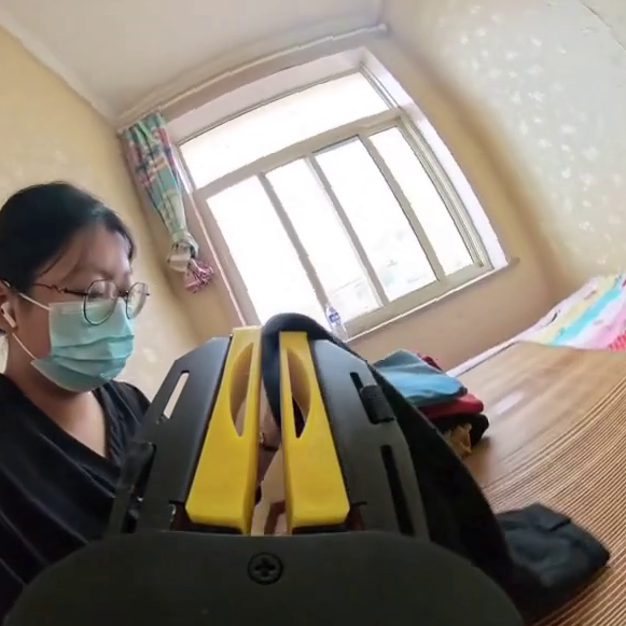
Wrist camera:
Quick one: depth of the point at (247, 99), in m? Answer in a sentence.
The distance between the camera and the point at (247, 99) comes out to 2.03 m.

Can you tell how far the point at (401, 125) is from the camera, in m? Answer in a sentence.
The z-distance from the camera to the point at (401, 125) is 2.08 m.

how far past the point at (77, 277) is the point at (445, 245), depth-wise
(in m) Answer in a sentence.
Relative to the point at (77, 277), the point at (445, 245) is further back by 1.77 m.

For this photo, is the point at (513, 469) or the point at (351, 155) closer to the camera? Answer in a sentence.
In the comparison between the point at (513, 469) and the point at (351, 155), the closer to the camera is the point at (513, 469).

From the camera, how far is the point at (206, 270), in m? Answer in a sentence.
In camera coordinates, the point at (206, 270) has a depth of 1.79 m.

